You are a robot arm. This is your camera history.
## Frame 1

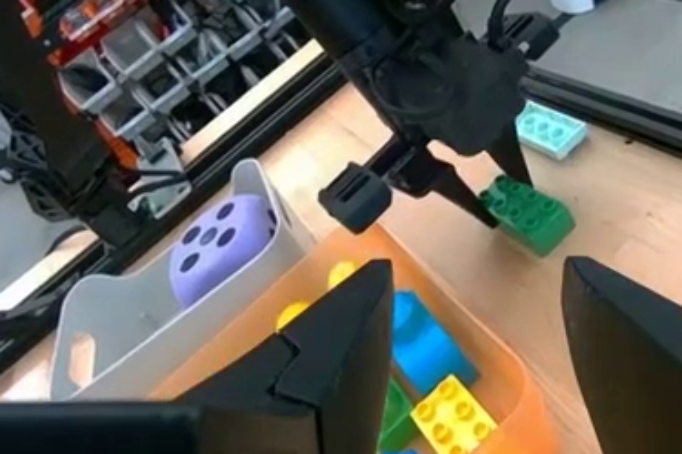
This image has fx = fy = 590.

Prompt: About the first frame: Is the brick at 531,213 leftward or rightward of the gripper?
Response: Right

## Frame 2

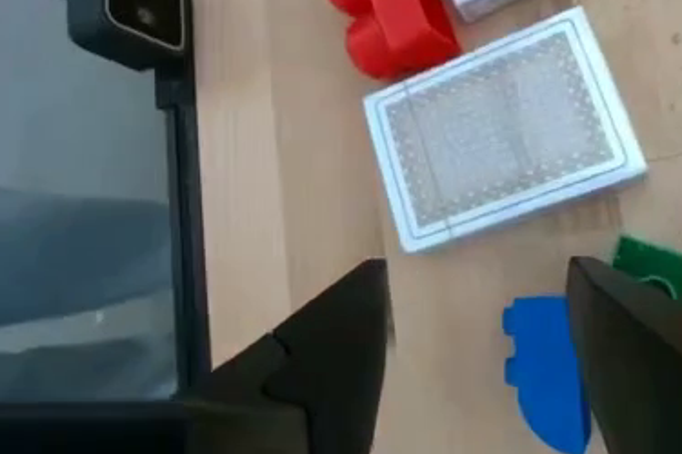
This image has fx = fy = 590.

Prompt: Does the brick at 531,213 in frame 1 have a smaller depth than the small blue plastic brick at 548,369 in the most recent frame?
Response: No

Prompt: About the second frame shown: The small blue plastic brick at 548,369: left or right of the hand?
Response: Right

